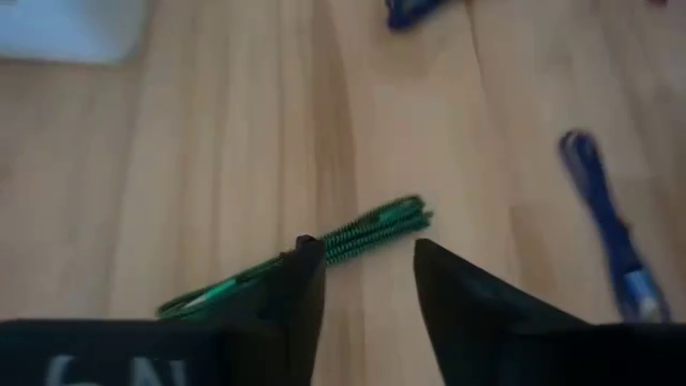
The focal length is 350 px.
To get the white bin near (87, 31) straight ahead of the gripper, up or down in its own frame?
Up
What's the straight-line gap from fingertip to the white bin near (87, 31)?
Approximately 22.6 centimeters
